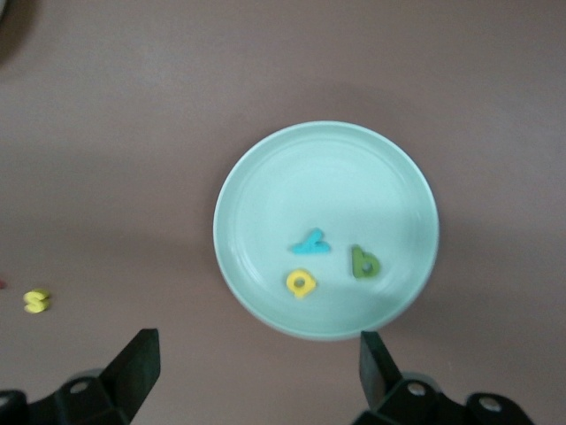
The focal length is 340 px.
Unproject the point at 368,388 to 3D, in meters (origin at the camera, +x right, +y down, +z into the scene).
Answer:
(0.032, 0.068, 0.132)

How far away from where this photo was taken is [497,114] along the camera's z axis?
297 mm

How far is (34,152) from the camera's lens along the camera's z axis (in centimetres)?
34.1

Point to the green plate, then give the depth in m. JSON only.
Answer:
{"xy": [318, 177], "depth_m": 0.316}

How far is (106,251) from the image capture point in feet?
1.17

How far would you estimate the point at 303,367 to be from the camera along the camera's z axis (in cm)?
36.3

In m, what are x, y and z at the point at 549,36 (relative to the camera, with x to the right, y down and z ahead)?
(0.220, -0.147, 0.283)

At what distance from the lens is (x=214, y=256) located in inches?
13.65

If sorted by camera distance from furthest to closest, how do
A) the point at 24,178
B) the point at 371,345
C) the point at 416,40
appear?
the point at 24,178
the point at 416,40
the point at 371,345

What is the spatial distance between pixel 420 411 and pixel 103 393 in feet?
0.31

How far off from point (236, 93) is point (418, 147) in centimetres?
17.3

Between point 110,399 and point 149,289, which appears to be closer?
point 110,399

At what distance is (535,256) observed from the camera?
319mm

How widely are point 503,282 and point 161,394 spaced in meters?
0.38

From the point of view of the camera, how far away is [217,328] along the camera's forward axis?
36.3 cm

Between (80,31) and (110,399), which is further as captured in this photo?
(80,31)

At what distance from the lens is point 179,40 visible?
0.31 metres

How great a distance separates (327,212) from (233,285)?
11.2cm
